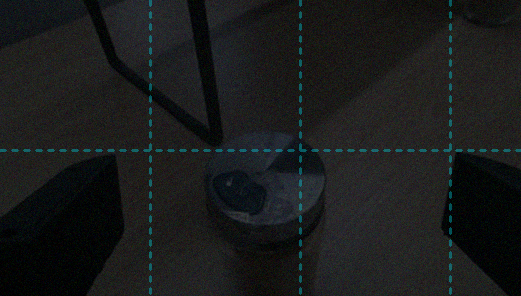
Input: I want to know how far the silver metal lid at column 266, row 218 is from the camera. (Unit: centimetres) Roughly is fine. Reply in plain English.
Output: The camera sees the silver metal lid at column 266, row 218 at a depth of 16 centimeters.
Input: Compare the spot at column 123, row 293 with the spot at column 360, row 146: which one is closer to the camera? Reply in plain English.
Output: Of the spot at column 360, row 146 and the spot at column 123, row 293, the one nearer the lens is the spot at column 123, row 293.
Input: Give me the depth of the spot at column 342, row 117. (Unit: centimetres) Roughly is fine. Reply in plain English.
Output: The camera sees the spot at column 342, row 117 at a depth of 39 centimeters.
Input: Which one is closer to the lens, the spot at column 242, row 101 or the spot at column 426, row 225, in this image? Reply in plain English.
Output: Of the spot at column 242, row 101 and the spot at column 426, row 225, the shallower in depth is the spot at column 426, row 225.
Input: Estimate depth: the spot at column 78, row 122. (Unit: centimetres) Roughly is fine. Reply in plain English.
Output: The estimated depth of the spot at column 78, row 122 from the camera is 40 centimeters.
